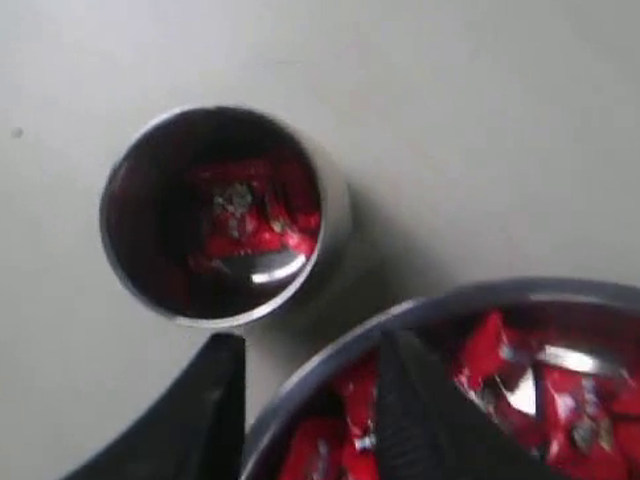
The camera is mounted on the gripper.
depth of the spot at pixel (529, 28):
24 centimetres.
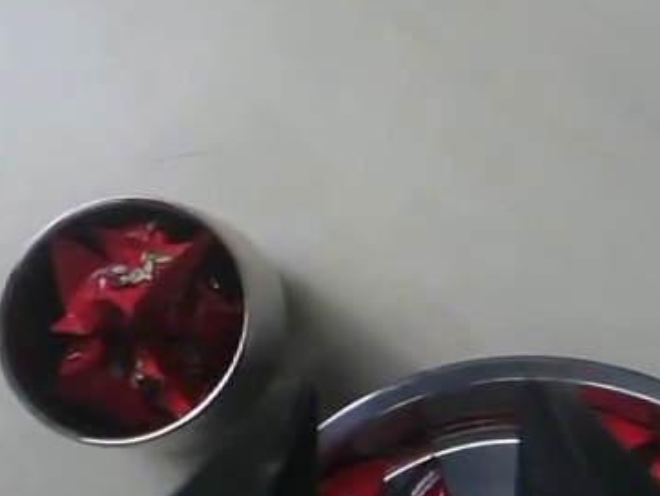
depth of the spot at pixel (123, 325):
25 centimetres.
